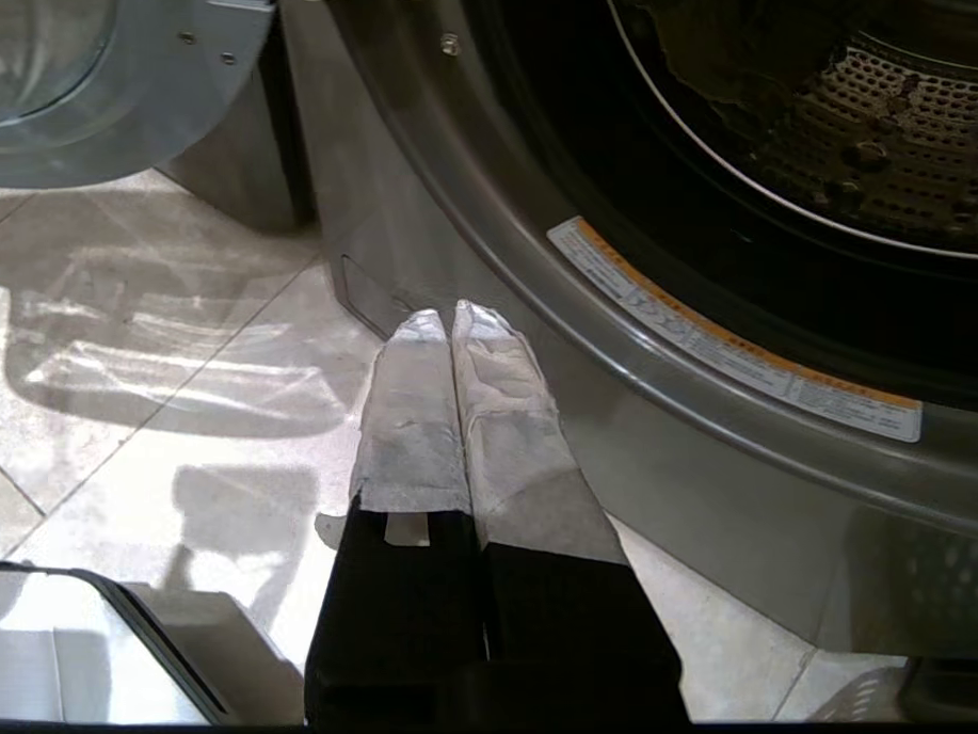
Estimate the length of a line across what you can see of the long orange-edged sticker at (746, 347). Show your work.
Actual span ≈ 24.6 cm
Endpoints: (549, 240), (918, 440)
Apparent span = √((918 - 549)² + (440 - 240)²) = 420 px
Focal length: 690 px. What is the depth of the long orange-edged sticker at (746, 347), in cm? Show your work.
Depth = focal length × actual span / apparent span = 690 × 24.6 / 420 = 40.4 cm
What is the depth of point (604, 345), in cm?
47.1
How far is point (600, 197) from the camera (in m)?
0.41
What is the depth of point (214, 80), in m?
0.38
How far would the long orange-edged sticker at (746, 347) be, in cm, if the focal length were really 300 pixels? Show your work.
Depth = focal length × actual span / apparent span = 300 × 24.6 / 420 = 17.6 cm
